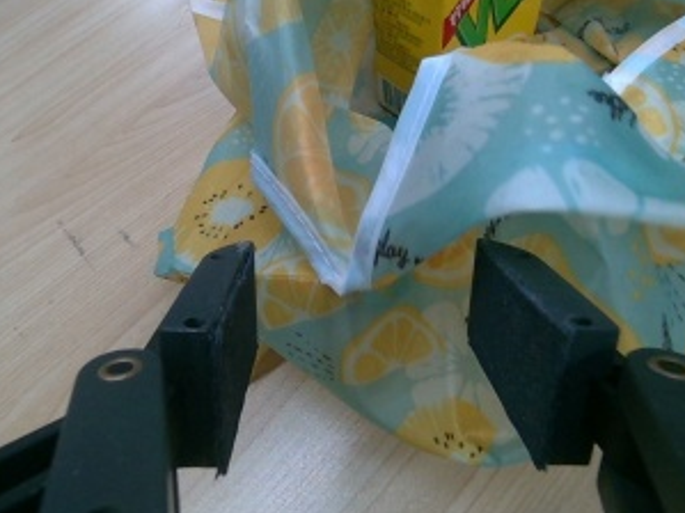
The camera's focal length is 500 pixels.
Judging from the image, how far is the carton at (447,21) from point (154,308)? Use centimetres.
=> 16.8
From the camera, how far is the bag at (537,193)? Use centimetres.
=> 10.0
From where this photo was taken, how far away is the carton at (447,21)? Use centimetres.
=> 18.8
Next: point (10,83) or point (374,51), which is closer to the camera?
=> point (374,51)
